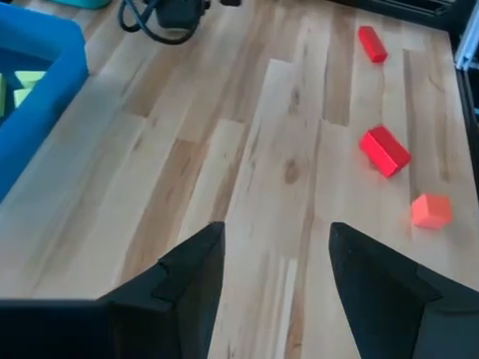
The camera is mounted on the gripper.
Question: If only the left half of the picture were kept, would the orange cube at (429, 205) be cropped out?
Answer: yes

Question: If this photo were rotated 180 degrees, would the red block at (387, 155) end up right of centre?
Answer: no

